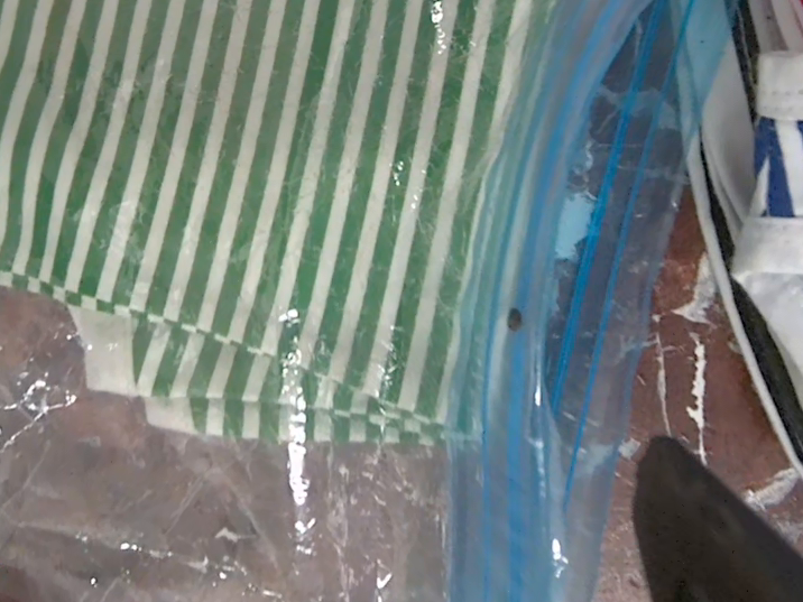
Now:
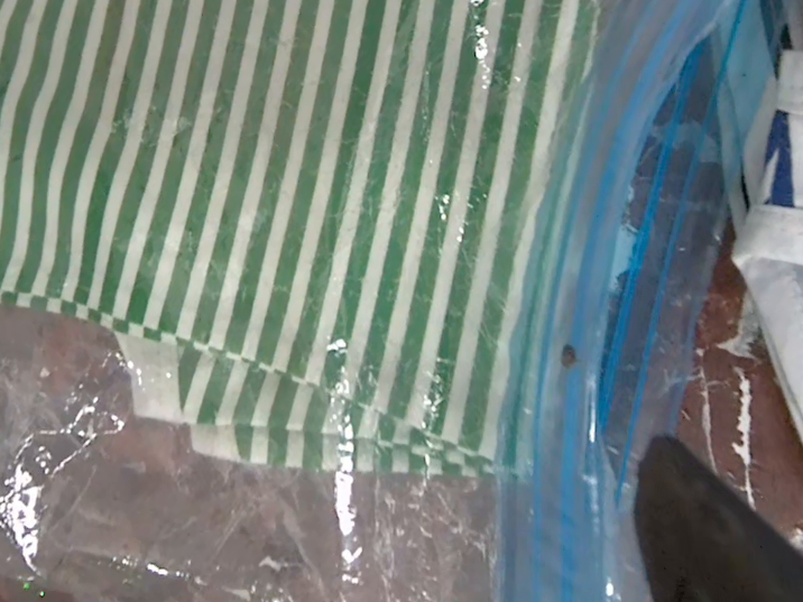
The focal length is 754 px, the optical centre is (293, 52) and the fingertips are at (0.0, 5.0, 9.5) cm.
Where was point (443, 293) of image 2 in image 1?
[401, 261]
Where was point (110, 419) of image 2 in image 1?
[62, 393]
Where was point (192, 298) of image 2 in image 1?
[146, 270]
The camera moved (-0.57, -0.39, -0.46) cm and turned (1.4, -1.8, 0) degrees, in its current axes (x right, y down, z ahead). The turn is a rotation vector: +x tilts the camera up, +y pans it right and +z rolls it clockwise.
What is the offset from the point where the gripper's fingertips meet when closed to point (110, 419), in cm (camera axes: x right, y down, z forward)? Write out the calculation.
Match in image 1: (62, 393)
Lens distortion: small
Without the rotation = (62, 393) rotated by (-1.4, 1.8, 0) degrees = (85, 412)
Shift in x = 85 - 110 = -25 px
Pixels from centre = 85 - 293 = -208 px
Depth = (focal length * move right - pixels from centre * move ahead) / shift = (754 * (-0.57) - (-208) * (-0.46)) / (-25) = (-429.78 - 95.68) / (-25) = -525.46 / (-25) = 21.0 cm
Right of the camera ≈ -5.1 cm
Down from the camera ≈ 9.6 cm
Offset = (right, down, depth) - fingertips = (-5.1, 9.6, 21.0) - (0.0, 5.0, 9.5) = (-5.1, 4.6, 11.5) cm
Would the fingertips close on that exact spot? no
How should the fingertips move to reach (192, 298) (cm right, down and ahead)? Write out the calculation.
Match in image 1: (146, 270)
Lens distortion: small
Without the rotation = (146, 270) rotated by (-1.4, 1.8, 0) degrees = (169, 289)
Shift in x = 169 - 192 = -23 px
Pixels from centre = 169 - 293 = -124 px
Depth = (focal length * move right - pixels from centre * move ahead) / shift = (754 * (-0.57) - (-124) * (-0.46)) / (-23) = (-429.78 - 57.04) / (-23) = -486.82 / (-23) = 21.2 cm
Right of the camera ≈ -2.8 cm
Down from the camera ≈ 6.5 cm
Offset = (right, down, depth) - fingertips = (-2.8, 6.5, 21.2) - (0.0, 5.0, 9.5) = (-2.8, 1.5, 11.7) cm
Would the fingertips close on that exact spot? no
